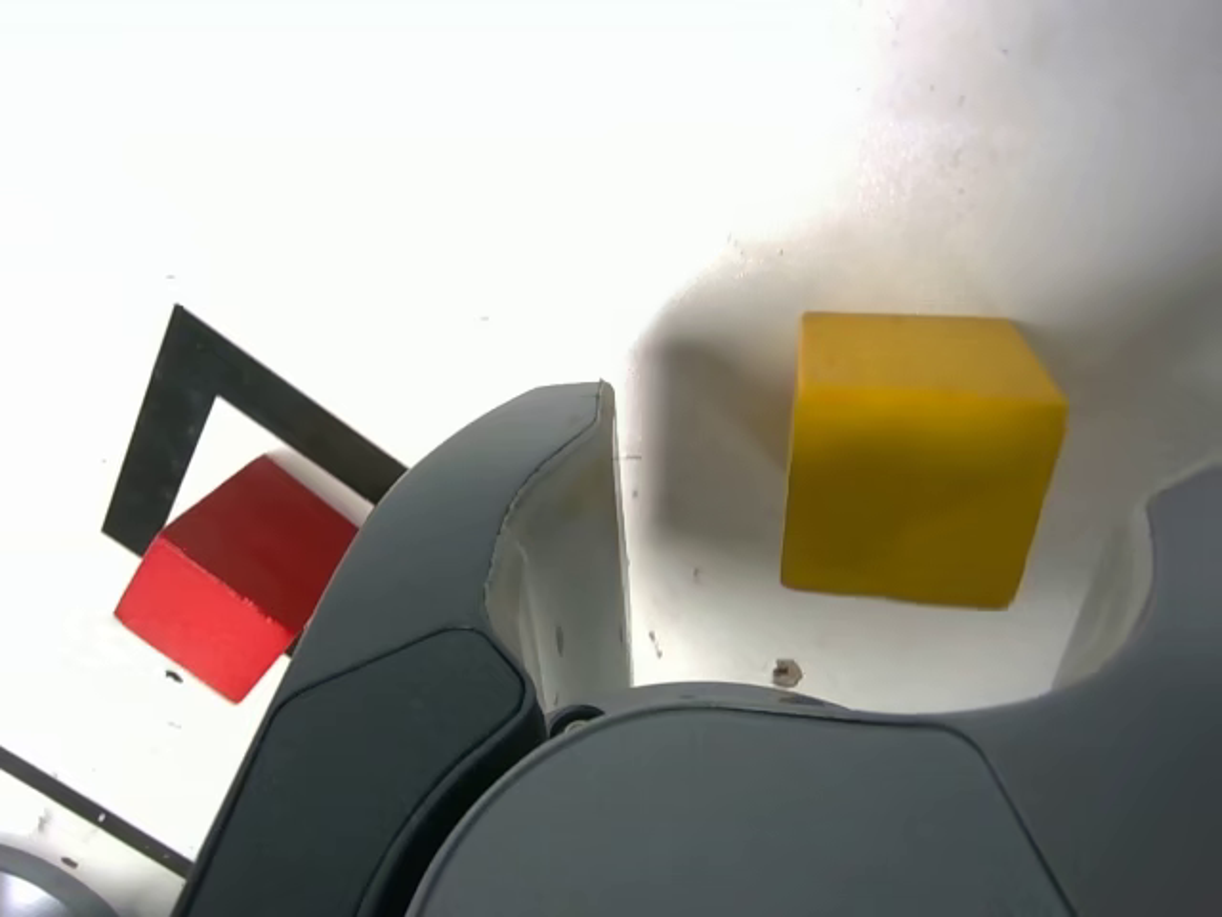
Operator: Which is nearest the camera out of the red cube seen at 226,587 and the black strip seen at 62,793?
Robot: The red cube.
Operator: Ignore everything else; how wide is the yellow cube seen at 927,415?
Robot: 3.9 cm.
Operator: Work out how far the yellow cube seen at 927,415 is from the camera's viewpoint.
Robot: 11.5 cm.
